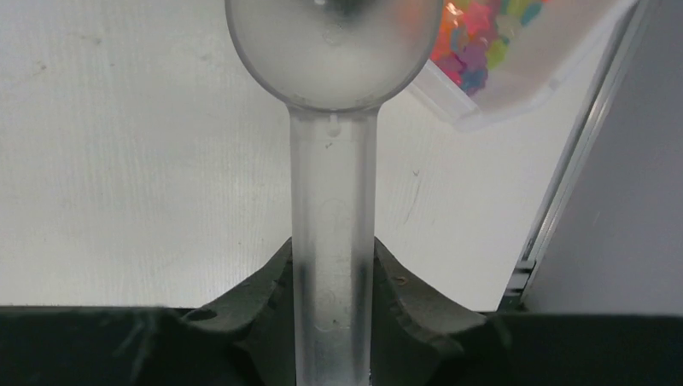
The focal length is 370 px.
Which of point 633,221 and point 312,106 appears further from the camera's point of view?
point 633,221

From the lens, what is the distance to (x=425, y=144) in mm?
329

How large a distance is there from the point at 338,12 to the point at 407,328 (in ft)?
0.25

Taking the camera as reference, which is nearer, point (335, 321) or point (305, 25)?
point (305, 25)

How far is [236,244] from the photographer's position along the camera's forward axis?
1.109 feet

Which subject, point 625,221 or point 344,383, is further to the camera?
point 625,221

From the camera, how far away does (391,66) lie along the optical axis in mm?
99

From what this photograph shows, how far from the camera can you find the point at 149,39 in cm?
26.0

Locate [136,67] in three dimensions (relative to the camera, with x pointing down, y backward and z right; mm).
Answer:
(-91, -266, -149)

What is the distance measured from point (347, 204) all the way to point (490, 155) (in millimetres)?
276

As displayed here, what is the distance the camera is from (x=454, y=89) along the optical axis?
26.8cm

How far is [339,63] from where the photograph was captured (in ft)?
0.32

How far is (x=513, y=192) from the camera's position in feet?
1.20

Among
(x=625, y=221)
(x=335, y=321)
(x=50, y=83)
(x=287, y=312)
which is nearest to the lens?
(x=287, y=312)

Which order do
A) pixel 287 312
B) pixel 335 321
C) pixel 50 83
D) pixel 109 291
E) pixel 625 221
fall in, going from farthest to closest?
pixel 625 221, pixel 109 291, pixel 50 83, pixel 335 321, pixel 287 312

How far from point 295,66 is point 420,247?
30.7 cm

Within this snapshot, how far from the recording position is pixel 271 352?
0.234ft

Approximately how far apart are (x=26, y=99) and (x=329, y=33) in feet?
0.92

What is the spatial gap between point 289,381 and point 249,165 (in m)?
0.23

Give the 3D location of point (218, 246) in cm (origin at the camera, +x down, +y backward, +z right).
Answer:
(4.9, -33.6, -11.3)

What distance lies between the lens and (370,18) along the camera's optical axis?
9.5 cm

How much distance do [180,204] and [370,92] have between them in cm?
26.1

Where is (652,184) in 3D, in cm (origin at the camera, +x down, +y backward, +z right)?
(-0.8, -34.2, 28.8)
